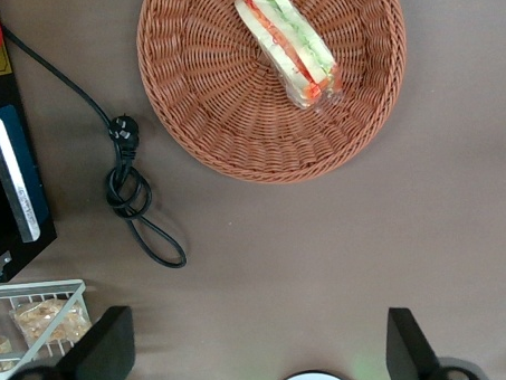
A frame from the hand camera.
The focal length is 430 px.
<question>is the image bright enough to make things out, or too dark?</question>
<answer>Bright enough, evenly lit</answer>
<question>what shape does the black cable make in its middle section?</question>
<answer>It's bunched into small loops, like a loose knot.</answer>
<question>The round orange-brown wicker basket at (204, 125) sits on which side of the fingers, left or right?</question>
<answer>left</answer>
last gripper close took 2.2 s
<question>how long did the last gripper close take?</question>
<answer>The last gripper close took 2.2 s.</answer>
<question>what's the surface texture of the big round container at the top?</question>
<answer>It has a woven wicker texture.</answer>
